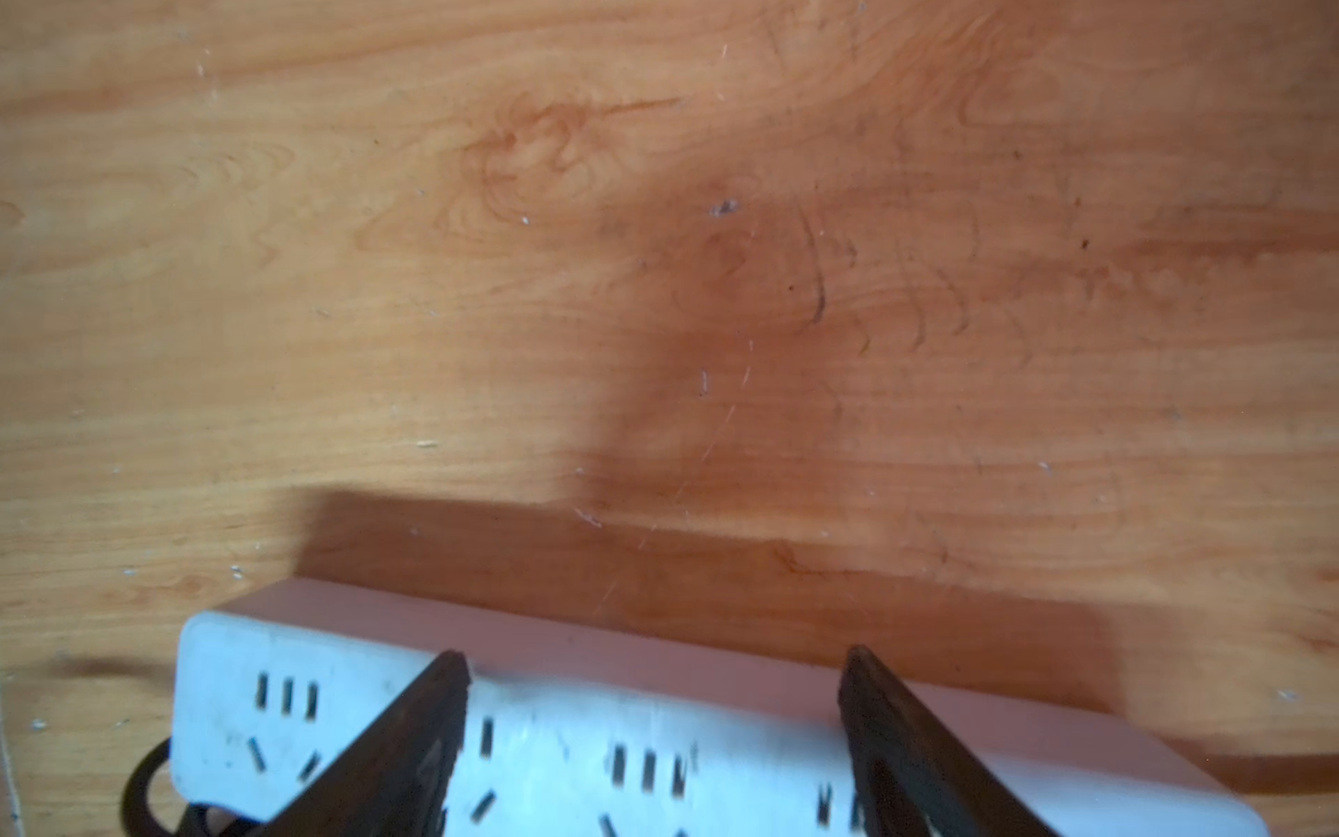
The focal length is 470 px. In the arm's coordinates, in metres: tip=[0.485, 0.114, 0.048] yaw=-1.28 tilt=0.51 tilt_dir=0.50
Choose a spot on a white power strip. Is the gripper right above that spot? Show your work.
White power strip: at (630, 736)
Where the gripper would land: (671, 614)
Gap right in the picture ~ -0.007 m
Gap up in the picture ~ -0.013 m
Picture right, in the arm's axes = (cos(yaw), sin(yaw)) = (cos(-1.28), sin(-1.28)) = (0.287, -0.958)
Picture up, in the arm's axes = (-sin(yaw), cos(yaw)) = (0.958, 0.287)
Move = gap right * picture right + gap up * picture up = -0.007 * (0.287, -0.958) + (-0.013) * (0.958, 0.287) = (-0.014, 0.003) m
New position = tip + move = (0.485, 0.114) + (-0.014, 0.003) = (0.471, 0.117) m
Distance to move = sqrt((-0.014)**2 + 0.003**2) = 0.014 m
Lined up (within 0.02 m)? 0.014 < 0.02, so yes
